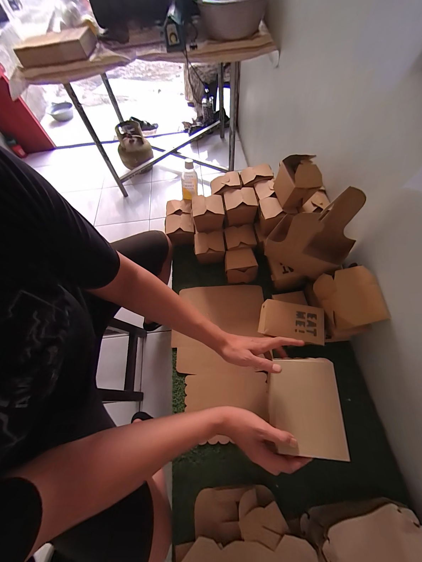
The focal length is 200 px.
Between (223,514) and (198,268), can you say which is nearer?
(223,514)

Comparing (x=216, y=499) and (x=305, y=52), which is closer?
(x=216, y=499)

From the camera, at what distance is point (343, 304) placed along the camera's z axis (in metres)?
0.45

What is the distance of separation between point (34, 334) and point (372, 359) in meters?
0.67

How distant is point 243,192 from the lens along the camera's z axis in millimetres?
638

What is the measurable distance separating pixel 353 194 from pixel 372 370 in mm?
419

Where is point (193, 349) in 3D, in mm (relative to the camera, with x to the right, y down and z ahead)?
(-53, 202, 596)

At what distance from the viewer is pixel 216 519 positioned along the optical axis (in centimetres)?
42.7

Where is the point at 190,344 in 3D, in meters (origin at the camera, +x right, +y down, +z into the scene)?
(-0.060, 0.190, 0.602)

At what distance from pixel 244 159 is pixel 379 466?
178.8cm

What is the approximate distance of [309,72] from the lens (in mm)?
925

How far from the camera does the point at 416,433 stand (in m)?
0.44

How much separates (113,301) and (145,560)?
0.43m

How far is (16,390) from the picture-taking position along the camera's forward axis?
237 mm

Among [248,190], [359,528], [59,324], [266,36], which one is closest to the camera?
[59,324]

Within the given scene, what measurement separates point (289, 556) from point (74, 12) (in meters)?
2.12

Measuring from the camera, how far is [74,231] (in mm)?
287

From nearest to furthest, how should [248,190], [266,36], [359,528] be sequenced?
[359,528] < [248,190] < [266,36]

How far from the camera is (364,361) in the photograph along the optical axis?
1.663 ft

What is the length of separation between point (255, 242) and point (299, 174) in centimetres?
21.9

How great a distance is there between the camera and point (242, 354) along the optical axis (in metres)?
0.42

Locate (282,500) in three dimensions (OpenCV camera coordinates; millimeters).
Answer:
(155, 473, 435)
